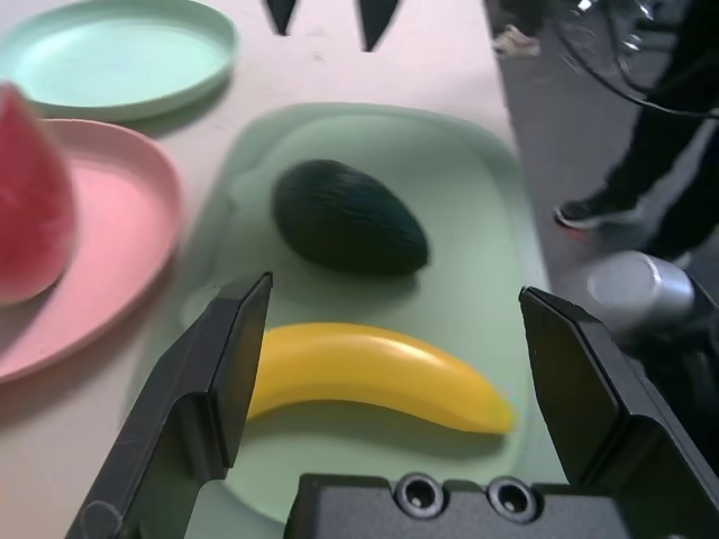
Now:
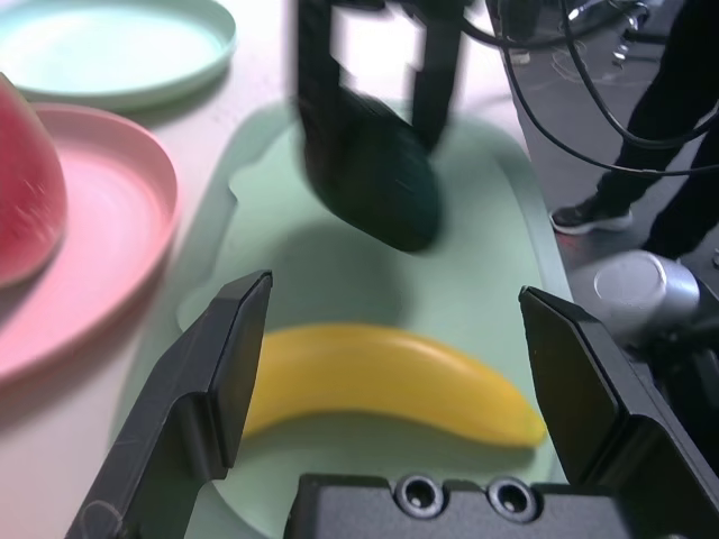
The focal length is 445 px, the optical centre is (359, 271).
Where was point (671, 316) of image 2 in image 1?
[664, 316]
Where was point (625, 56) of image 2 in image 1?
[637, 46]
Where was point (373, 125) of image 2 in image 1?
moved
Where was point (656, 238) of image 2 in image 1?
[666, 232]
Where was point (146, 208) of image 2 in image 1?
[152, 214]
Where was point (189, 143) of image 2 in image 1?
[192, 150]
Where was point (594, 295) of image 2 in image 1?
[588, 295]
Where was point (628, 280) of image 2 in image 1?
[622, 276]
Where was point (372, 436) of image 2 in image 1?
[359, 425]
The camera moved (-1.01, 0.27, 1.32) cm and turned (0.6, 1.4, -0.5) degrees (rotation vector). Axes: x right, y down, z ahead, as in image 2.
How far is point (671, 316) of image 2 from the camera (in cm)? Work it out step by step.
Same point in image 1: (664, 316)
Lens distortion: small
Corrected for the turn = (664, 316) rotated by (-0.6, -1.4, 0.5) degrees = (648, 323)
Parallax in x = 648 − 671 = -23 px
Pixels from centre = 648 − 359 = 289 px
Depth = (focal length × move right − pixels from centre × move ahead) / parallax = (445 × (-1.01) − 289 × 1.32) / (-23) = (-449.45 − 381.48) / (-23) = -830.93 / (-23) = 36.1 cm
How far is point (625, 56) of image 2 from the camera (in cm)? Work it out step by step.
Same point in image 1: (637, 46)
Lens distortion: small
Corrected for the turn = (637, 46) rotated by (-0.6, -1.4, 0.5) degrees = (623, 57)
Parallax in x = 623 − 625 = -2 px, too small to triangulate
Estimated depth ≈ 196.1 cm
